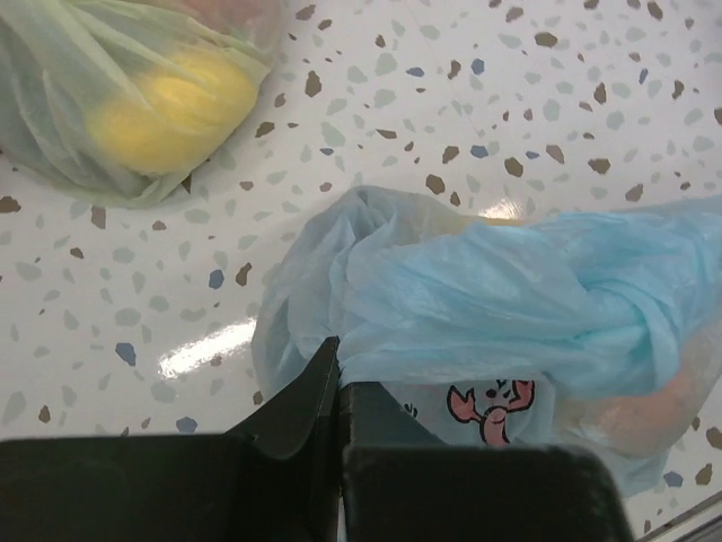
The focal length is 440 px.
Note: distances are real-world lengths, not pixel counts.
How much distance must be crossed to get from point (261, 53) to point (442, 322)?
290mm

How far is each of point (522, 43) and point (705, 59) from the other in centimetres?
17.2

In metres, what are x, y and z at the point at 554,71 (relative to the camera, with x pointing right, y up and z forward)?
(0.169, 0.184, 0.395)

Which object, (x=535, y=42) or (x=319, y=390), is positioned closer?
(x=319, y=390)

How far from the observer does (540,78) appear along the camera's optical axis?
0.393m

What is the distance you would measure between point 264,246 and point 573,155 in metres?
0.278

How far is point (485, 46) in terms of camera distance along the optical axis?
39.5cm

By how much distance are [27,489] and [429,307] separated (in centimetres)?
10.7

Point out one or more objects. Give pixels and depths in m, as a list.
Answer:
- bunched blue handle strip (451,306): 0.129 m
- green bag (137,92): 0.267 m
- twisted knot (615,322): 0.127 m

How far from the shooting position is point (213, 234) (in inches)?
14.08

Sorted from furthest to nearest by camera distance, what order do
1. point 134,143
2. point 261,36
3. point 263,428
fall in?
point 261,36
point 134,143
point 263,428

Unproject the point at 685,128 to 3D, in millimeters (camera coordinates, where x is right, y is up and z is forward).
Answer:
(286, 132, 392)

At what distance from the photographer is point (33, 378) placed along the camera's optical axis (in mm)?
334

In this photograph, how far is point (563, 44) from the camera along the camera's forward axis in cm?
39.9

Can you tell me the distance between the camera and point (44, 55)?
25.2cm

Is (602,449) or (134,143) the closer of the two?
(602,449)

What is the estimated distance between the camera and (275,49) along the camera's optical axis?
350 millimetres

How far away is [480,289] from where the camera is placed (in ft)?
0.423
